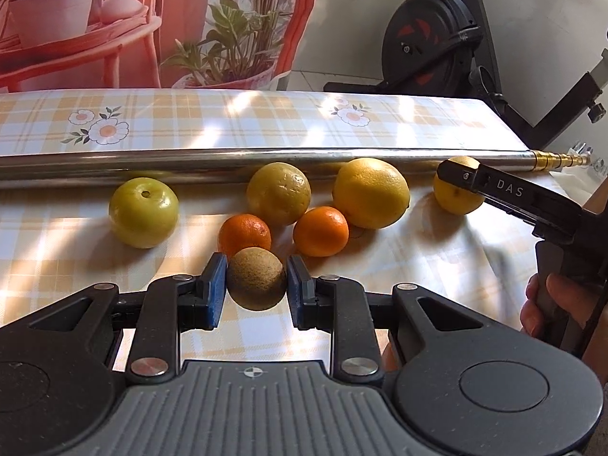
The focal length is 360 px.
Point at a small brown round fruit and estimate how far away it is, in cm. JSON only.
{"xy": [256, 286], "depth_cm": 13.5}
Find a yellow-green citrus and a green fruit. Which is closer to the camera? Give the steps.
Yellow-green citrus: pixel (279, 193), depth ≈ 23.9 cm
Green fruit: pixel (144, 212), depth ≈ 20.9 cm
Compare the depths: 20.9 < 23.9
Answer: green fruit
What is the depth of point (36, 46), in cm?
44.6
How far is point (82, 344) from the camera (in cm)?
6.3
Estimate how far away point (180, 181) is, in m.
0.265
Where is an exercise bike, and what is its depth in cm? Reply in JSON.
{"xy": [442, 46], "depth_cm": 99.2}
